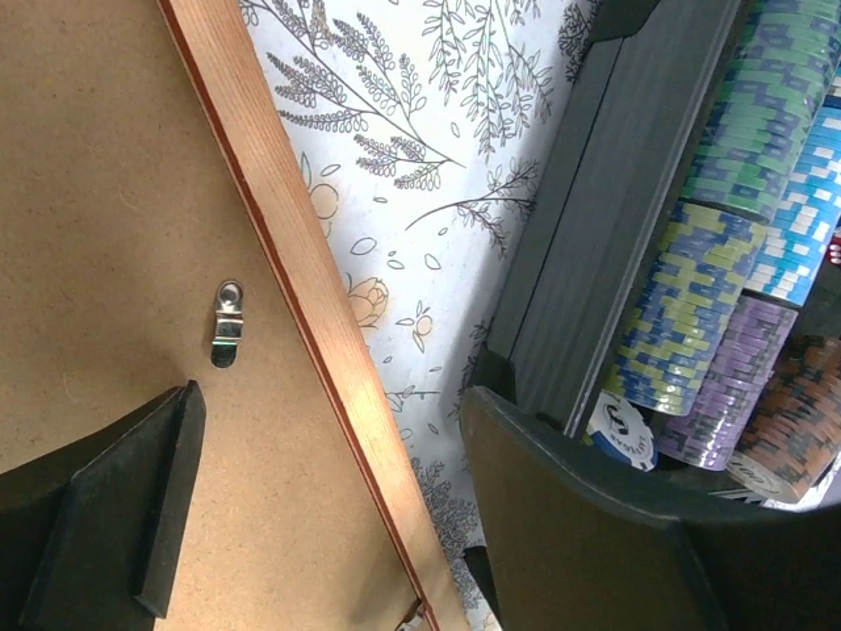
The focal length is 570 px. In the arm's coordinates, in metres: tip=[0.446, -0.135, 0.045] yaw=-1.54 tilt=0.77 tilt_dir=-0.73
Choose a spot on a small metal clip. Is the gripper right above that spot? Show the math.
Small metal clip: pixel (230, 295)
Where the gripper would land: (287, 361)
Offset right in the picture ≈ -0.017 m
Offset up in the picture ≈ 0.024 m
Picture right, in the arm's axes = (cos(yaw), sin(yaw)) = (cos(-1.54), sin(-1.54)) = (0.031, -1.000)
Picture up, in the arm's axes = (-sin(yaw), cos(yaw)) = (1.000, 0.031)
Move = offset right × picture right + offset up × picture up = -0.017 × (0.031, -1.000) + 0.024 × (1.000, 0.031) = (0.023, 0.018) m
New position = tip + move = (0.446, -0.135) + (0.023, 0.018) = (0.469, -0.117) m
Distance to move = √(0.023² + 0.018²) = 0.029 m
Lined up (within 0.02 m)? 0.029 ≥ 0.02, so no
